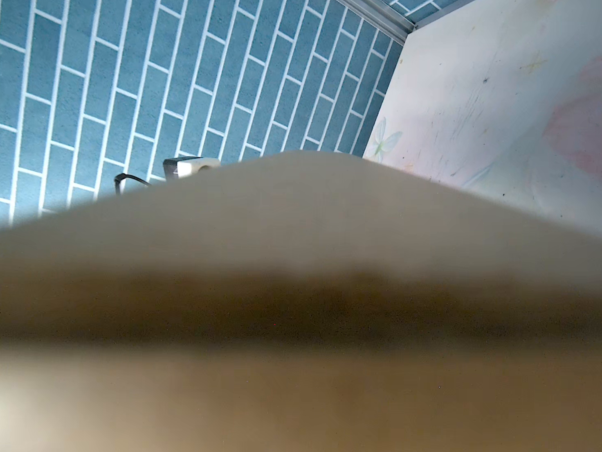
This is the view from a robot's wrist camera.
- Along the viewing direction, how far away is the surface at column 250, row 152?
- 25.2 inches
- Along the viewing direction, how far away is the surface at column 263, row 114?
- 24.6 inches
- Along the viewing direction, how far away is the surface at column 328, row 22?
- 23.9 inches
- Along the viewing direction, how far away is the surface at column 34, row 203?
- 22.5 inches
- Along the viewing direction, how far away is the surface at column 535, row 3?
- 12.8 inches
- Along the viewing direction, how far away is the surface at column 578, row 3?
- 11.0 inches
